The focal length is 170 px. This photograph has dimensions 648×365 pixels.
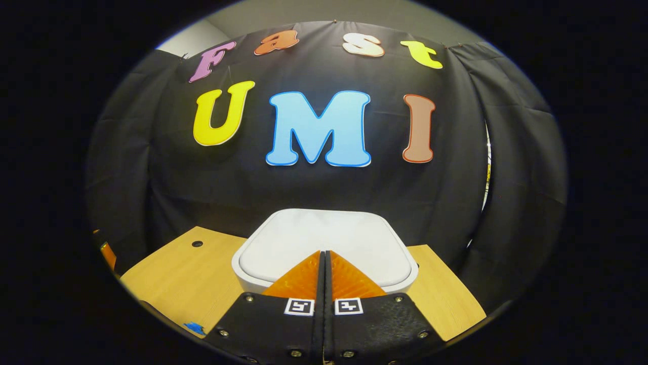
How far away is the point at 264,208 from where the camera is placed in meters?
0.55

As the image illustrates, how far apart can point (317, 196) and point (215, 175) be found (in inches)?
16.38

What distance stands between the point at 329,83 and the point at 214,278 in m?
0.79

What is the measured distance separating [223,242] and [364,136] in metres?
0.68

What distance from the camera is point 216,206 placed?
0.56 meters

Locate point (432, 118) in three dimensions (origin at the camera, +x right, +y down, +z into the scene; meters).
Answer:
(0.413, -0.299, 0.465)

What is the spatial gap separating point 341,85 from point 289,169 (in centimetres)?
38.0

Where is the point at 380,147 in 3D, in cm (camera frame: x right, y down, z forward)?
(18.2, -14.8, 49.6)

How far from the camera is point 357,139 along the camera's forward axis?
480 mm

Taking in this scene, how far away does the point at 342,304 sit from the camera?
0.199ft

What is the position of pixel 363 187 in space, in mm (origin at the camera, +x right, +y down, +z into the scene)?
(129, 2, 529)

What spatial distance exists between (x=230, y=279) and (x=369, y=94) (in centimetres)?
79.2

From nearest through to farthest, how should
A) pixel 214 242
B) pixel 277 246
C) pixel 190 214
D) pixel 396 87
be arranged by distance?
pixel 277 246 → pixel 396 87 → pixel 214 242 → pixel 190 214

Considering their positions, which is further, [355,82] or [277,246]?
[355,82]

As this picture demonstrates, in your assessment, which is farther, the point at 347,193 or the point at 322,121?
the point at 347,193

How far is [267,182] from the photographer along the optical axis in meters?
0.53

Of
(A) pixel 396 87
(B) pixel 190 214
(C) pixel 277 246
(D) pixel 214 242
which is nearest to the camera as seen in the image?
(C) pixel 277 246

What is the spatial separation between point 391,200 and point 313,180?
29.0cm

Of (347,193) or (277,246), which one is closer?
(277,246)

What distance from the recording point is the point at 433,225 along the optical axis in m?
0.57

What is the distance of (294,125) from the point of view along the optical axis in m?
0.48

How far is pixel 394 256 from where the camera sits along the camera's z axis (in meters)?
0.16

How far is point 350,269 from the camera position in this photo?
0.11 metres
